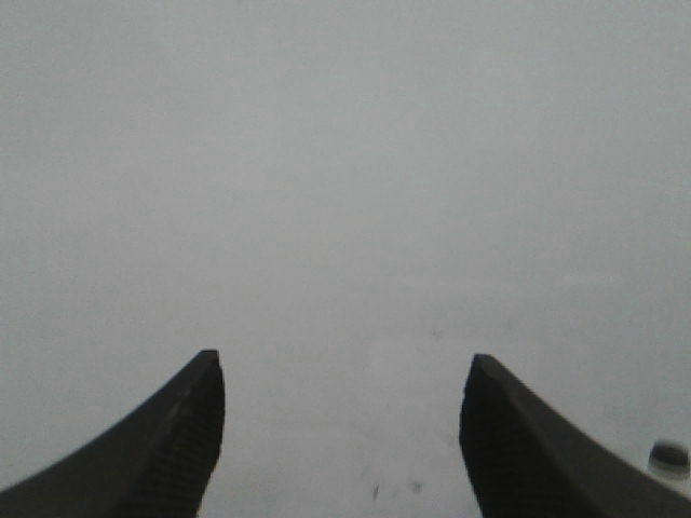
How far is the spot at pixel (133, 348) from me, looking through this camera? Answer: ~222 mm
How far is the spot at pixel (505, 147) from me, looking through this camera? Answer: ~224 mm
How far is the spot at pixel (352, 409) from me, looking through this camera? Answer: ~229 mm
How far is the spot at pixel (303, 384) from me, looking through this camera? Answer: ~226 mm
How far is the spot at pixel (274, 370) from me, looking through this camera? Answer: ~225 mm
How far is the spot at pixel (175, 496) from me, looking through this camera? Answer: ~83 mm
